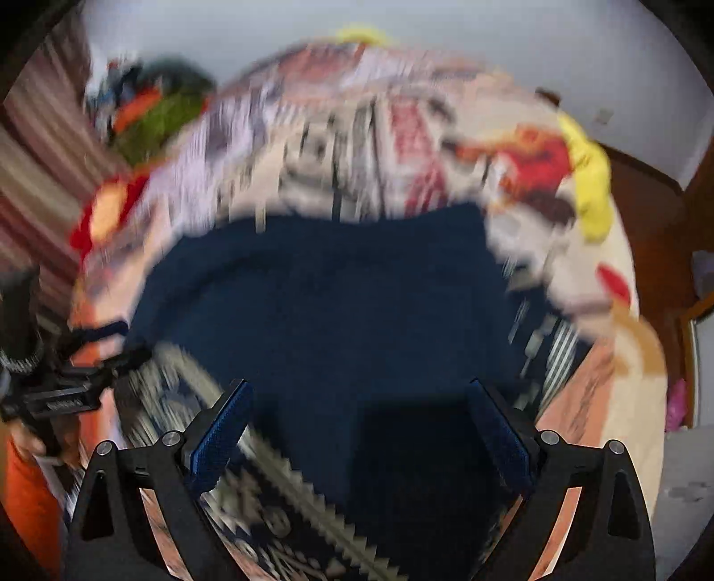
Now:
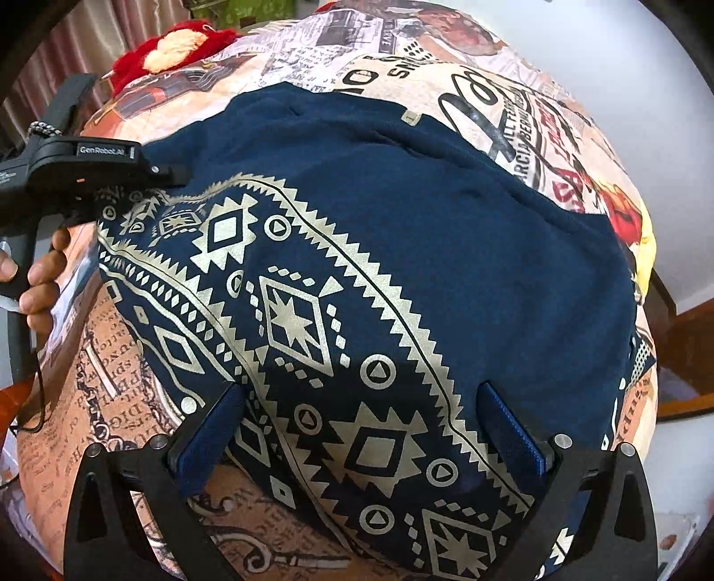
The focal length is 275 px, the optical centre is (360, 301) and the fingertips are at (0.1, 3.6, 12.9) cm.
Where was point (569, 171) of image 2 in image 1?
[427, 166]
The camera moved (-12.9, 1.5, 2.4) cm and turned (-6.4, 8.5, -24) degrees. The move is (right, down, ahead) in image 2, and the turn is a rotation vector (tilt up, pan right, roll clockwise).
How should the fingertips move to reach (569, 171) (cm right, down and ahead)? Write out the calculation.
Match in image 1: (427, 166)
Lens distortion: too large to triangulate
Estimated depth ≈ 18.5 cm
Right of the camera ≈ 20.2 cm
Down from the camera ≈ -12.5 cm
From the fingertips = (right, down, depth) - fingertips = (20.2, -12.5, 18.5) - (0.1, 3.6, 12.9) = (20.1, -16.1, 5.6) cm
Would the fingertips close on that exact spot? no
